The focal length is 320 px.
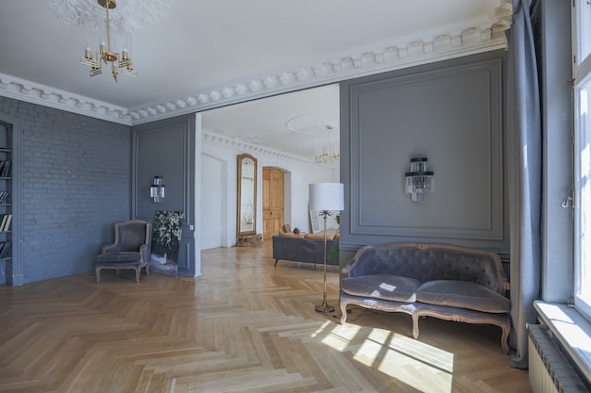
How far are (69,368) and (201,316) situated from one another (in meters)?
1.30

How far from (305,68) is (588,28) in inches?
111

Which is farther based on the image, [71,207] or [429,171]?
[71,207]

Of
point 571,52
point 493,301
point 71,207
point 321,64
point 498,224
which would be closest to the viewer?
point 571,52

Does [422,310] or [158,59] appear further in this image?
[158,59]

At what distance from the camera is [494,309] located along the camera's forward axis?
2689 millimetres

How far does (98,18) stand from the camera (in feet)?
10.0

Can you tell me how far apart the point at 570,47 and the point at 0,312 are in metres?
5.95

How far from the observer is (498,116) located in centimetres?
323

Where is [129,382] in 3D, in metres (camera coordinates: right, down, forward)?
(-1.19, 1.33, 2.28)

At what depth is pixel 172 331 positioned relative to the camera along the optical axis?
3160 mm

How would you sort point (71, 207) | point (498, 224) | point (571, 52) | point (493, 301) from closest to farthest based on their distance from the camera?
1. point (571, 52)
2. point (493, 301)
3. point (498, 224)
4. point (71, 207)

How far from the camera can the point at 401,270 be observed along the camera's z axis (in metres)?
3.52

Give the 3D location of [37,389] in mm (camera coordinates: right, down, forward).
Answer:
(-1779, 1333, 2189)

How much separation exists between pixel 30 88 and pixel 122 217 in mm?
2548

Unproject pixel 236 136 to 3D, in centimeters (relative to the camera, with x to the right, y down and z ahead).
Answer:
(-152, -156, 819)

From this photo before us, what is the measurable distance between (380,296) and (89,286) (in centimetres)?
435

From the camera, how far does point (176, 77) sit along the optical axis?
4.60 metres

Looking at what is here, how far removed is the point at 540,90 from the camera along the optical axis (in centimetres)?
238

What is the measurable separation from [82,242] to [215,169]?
12.3 feet

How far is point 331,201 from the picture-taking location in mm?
3553

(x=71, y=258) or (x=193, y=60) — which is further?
(x=71, y=258)

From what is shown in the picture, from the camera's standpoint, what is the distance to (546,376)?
1810 mm
